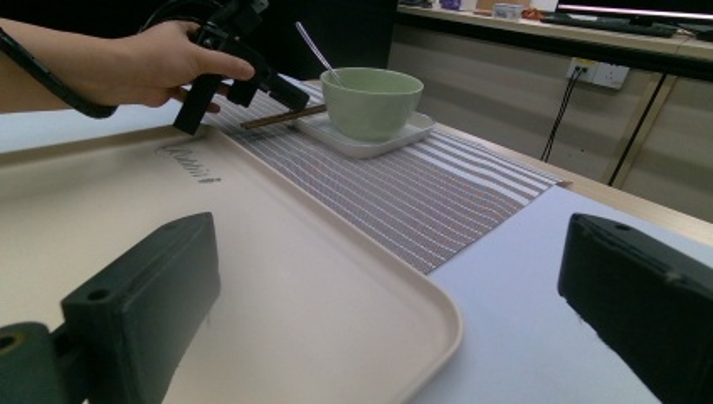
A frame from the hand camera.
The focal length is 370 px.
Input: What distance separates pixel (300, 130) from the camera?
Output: 45.6 cm
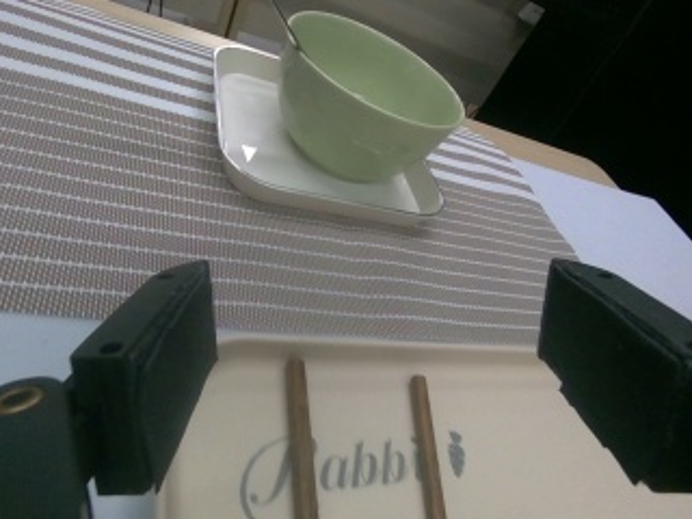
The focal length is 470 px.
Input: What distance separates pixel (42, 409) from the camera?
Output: 6.0 cm
